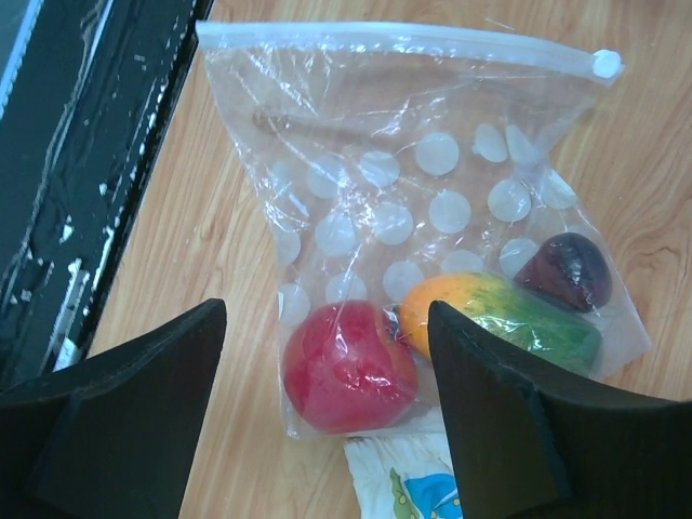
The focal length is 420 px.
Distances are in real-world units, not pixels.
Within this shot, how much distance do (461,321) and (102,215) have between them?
296mm

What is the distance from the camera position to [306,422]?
0.769 ft

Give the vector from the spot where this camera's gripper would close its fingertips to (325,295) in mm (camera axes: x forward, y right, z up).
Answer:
(151, -6, -8)

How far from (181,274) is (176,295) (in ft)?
0.05

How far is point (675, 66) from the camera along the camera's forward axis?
0.961 feet

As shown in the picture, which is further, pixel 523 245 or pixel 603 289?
pixel 523 245

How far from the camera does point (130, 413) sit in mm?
84

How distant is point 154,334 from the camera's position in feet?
0.36

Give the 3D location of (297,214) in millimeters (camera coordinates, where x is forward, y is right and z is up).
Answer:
(305, -33, 30)

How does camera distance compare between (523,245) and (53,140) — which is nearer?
(523,245)

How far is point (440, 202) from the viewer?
298 mm

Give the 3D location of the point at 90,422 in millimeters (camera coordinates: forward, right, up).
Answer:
(71, -43, -28)

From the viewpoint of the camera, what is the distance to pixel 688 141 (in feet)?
0.95

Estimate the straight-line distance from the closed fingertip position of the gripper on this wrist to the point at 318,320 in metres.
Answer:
0.09

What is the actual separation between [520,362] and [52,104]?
0.38m

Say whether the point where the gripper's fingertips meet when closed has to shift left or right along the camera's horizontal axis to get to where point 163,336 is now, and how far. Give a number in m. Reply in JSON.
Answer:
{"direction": "left", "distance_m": 0.039}

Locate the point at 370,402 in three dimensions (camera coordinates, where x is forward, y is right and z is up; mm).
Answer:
(224, 15, -78)

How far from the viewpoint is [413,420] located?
272 millimetres

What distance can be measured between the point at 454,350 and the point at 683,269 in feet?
0.86

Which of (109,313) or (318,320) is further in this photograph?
(109,313)

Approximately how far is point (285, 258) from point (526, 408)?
24.4 cm

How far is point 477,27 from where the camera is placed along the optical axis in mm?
305

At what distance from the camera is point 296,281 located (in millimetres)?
302

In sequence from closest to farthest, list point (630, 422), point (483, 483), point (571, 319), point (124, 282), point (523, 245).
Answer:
point (630, 422)
point (483, 483)
point (571, 319)
point (523, 245)
point (124, 282)

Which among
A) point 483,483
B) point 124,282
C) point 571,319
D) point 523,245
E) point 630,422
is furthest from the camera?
point 124,282

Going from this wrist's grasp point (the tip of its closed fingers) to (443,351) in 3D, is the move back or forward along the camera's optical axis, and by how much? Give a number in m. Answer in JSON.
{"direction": "back", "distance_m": 0.021}

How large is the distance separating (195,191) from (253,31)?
0.13 meters
